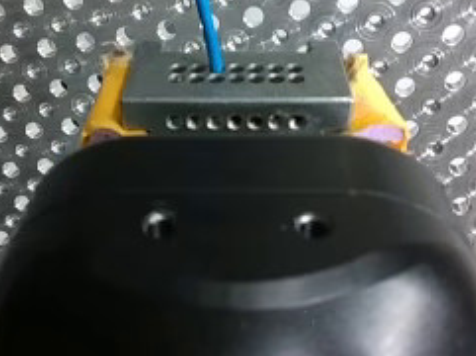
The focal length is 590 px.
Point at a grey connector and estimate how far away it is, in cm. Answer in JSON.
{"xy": [238, 86], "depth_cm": 12.5}
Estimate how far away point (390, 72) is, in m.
0.255
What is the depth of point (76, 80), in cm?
28.4
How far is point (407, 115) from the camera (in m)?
0.261
